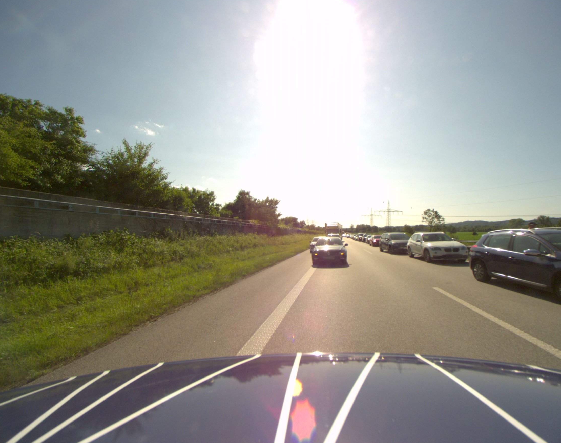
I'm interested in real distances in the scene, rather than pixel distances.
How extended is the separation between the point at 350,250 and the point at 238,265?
523 inches

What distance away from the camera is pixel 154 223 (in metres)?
11.8

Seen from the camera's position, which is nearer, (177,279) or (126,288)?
(126,288)

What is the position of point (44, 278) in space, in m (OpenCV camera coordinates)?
(-5.82, 1.43, 6.17)

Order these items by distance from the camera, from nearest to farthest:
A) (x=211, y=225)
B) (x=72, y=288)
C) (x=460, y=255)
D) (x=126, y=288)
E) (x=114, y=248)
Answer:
(x=72, y=288)
(x=126, y=288)
(x=114, y=248)
(x=460, y=255)
(x=211, y=225)

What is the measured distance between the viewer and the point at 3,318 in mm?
4833

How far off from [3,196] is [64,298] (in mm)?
3351

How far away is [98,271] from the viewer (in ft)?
24.2

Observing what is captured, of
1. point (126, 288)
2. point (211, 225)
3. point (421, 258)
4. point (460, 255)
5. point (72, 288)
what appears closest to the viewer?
point (72, 288)

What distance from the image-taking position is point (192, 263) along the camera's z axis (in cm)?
1123

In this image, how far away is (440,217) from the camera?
2403 inches

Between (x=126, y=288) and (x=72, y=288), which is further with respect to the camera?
(x=126, y=288)

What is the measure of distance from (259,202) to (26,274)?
82.8 ft

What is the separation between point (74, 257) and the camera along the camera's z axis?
24.3ft

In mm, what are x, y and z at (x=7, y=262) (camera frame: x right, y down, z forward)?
(-6492, 1021, 6048)

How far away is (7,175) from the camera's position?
6.61 metres

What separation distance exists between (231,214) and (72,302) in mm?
17561

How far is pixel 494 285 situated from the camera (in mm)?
6268

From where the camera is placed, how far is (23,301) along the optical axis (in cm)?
542

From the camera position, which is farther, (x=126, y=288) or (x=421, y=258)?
(x=421, y=258)

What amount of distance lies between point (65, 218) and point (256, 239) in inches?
624

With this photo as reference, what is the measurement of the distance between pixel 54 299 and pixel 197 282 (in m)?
3.42

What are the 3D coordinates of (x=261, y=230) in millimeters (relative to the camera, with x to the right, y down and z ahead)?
(-2061, 1168, 27088)
